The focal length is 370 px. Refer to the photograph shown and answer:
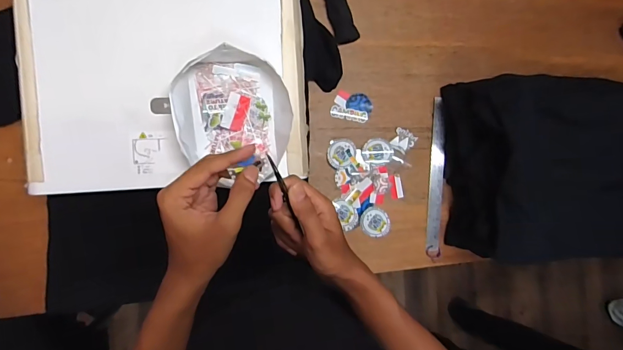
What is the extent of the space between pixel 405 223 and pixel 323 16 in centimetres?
45.7

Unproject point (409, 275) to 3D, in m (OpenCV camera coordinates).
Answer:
(0.433, 0.445, 1.609)

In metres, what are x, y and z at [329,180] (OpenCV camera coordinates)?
(0.038, 0.012, 0.754)

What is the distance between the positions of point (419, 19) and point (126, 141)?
61.7 centimetres

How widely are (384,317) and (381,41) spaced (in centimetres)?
57.2

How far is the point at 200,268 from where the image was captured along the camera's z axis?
0.34 meters

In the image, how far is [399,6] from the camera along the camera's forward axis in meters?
0.79

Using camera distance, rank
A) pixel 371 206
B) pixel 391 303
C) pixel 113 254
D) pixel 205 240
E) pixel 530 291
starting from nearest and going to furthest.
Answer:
pixel 205 240, pixel 391 303, pixel 113 254, pixel 371 206, pixel 530 291

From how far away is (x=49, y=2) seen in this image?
528mm

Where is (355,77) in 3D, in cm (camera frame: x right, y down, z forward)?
(9.1, -20.1, 76.8)

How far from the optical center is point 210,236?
337 millimetres

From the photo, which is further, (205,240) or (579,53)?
(579,53)

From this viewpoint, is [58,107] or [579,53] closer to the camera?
[58,107]

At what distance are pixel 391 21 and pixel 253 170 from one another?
58.2 centimetres

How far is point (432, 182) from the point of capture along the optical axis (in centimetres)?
78.3

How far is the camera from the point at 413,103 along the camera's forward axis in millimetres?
787

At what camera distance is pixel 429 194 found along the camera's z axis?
0.78 meters

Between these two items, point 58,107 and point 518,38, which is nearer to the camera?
point 58,107

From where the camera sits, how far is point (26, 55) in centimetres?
53.1

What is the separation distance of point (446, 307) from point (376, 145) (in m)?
1.18

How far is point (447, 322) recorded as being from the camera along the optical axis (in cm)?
161.8

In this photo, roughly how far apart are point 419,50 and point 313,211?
0.55 meters

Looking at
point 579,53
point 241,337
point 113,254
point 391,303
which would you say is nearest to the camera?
point 391,303
